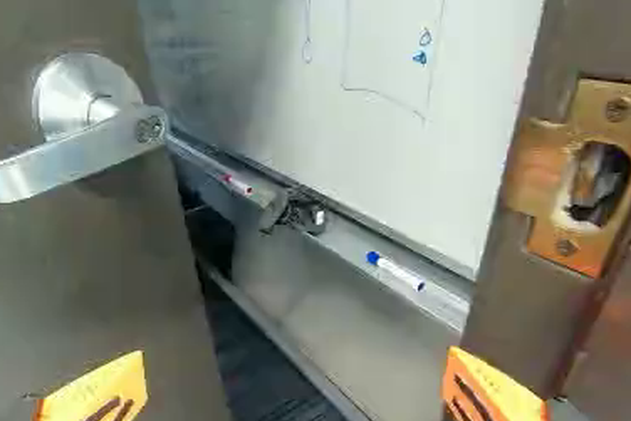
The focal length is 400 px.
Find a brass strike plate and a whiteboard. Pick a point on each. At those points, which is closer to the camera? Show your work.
Brass strike plate: pixel (625, 119), depth ≈ 14.3 cm
Whiteboard: pixel (390, 51), depth ≈ 56.4 cm
Comparison: 14.3 < 56.4
Closer: brass strike plate
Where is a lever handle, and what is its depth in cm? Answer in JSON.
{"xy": [12, 176], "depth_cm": 23.3}
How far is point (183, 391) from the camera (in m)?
0.525
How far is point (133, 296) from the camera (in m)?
0.413
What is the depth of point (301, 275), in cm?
124.6
